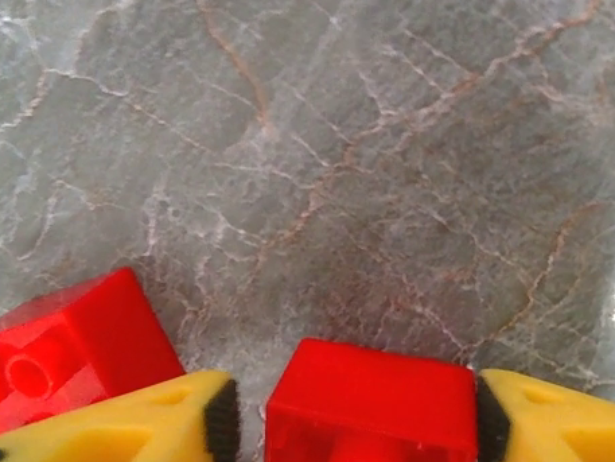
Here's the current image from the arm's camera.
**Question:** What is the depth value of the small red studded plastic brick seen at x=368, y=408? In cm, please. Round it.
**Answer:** 8 centimeters

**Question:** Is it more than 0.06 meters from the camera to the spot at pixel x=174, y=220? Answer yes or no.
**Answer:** Yes

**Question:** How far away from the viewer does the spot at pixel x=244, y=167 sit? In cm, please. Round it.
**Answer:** 10 centimeters

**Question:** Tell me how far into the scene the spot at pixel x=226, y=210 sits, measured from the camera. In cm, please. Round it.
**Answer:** 10 centimeters

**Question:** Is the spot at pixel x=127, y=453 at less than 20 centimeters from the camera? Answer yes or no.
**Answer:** Yes

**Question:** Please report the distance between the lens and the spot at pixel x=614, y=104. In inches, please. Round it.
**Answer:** 3 inches

